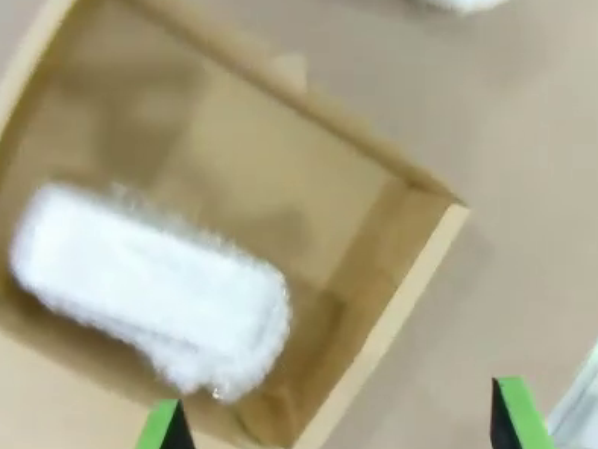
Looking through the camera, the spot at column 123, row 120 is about 330 mm away.
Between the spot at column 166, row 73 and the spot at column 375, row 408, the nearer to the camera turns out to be the spot at column 166, row 73.
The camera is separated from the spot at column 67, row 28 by 258 mm.
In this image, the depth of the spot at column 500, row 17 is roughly 354 mm.
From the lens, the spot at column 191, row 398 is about 315 mm away.
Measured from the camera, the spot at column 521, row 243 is 395 mm away.
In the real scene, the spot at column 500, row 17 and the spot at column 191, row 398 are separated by 327 mm, point to point.
